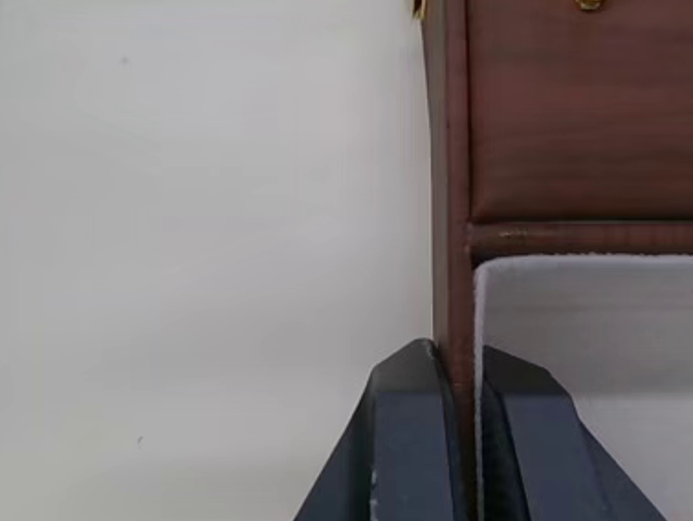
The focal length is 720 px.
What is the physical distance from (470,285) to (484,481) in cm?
2.2

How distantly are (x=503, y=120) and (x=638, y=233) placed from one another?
20 mm

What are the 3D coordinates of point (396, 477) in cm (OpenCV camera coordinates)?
(0.5, 2.0, 6.4)

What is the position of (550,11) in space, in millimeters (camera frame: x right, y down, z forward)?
(25, -30, 87)

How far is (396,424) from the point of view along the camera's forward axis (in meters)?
0.070

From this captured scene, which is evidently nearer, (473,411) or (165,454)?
(473,411)

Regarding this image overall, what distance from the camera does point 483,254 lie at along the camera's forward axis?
78 mm

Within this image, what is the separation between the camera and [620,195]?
0.078m

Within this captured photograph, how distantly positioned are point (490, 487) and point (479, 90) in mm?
45

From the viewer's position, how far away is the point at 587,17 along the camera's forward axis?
87mm

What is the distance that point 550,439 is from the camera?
6.7cm

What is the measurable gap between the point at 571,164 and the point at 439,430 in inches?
1.33

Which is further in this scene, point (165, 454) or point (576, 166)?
point (165, 454)

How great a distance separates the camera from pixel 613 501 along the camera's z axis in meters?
0.062

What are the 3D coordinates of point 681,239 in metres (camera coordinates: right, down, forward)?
(0.037, -0.002, 0.076)

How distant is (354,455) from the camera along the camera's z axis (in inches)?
2.74

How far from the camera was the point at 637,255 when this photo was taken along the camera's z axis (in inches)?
3.06

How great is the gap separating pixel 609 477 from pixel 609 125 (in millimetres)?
40

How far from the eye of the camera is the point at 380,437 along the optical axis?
0.068 metres

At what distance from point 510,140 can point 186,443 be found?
121mm
